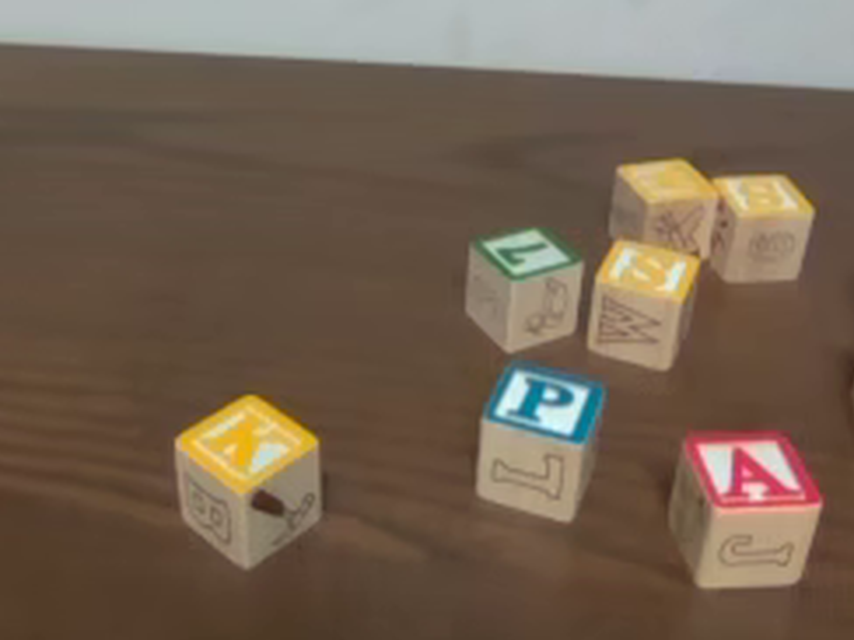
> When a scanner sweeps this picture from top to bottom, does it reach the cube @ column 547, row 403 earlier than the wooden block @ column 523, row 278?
no
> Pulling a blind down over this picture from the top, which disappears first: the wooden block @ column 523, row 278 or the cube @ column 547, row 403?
the wooden block
